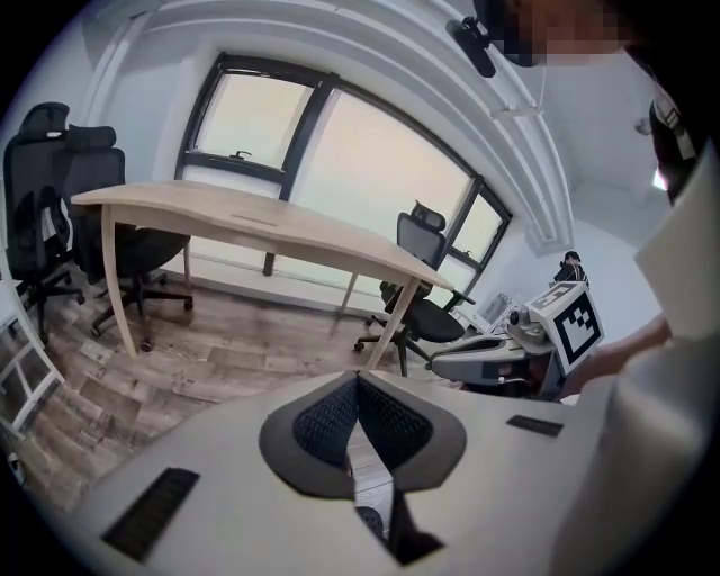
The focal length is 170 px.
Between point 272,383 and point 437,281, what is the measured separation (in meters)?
0.853

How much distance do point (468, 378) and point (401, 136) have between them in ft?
5.517

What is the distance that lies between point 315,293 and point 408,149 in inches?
58.54

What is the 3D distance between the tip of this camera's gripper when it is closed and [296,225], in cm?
45.8

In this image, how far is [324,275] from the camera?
1611 millimetres

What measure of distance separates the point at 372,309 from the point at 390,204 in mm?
969

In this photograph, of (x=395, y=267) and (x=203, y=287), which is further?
(x=203, y=287)

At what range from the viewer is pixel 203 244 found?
1172 mm

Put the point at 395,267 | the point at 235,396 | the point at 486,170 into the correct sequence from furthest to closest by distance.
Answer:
the point at 486,170 → the point at 235,396 → the point at 395,267

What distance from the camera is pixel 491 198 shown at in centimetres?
150.6

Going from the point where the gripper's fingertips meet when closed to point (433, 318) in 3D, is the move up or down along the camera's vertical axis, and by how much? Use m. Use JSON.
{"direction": "down", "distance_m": 0.127}

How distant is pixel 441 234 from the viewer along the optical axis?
1.289m

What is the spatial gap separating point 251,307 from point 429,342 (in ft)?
5.121

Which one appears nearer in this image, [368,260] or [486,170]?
[368,260]

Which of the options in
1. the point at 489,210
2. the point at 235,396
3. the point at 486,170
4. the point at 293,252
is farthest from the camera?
the point at 489,210

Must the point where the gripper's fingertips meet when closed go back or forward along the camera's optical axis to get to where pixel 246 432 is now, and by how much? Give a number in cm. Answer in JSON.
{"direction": "back", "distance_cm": 6.6}

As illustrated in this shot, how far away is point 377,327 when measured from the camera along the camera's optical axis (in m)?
1.467

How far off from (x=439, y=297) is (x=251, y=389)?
2183 millimetres

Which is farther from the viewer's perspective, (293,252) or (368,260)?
(368,260)

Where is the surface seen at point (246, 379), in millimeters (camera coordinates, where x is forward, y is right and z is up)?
(674, -519, -436)

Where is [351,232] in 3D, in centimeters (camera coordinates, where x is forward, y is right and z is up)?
(73.9, -1.9, 25.3)

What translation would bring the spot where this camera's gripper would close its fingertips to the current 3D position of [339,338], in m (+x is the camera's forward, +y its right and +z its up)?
(1.074, -0.126, -0.301)

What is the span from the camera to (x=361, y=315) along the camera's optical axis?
4.978 feet

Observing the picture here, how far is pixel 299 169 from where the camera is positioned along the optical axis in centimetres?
110.0

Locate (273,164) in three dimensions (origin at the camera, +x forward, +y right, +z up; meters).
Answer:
(1.026, -0.607, 0.923)

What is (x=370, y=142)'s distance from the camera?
43.18 inches

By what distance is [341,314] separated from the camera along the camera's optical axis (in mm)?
1434
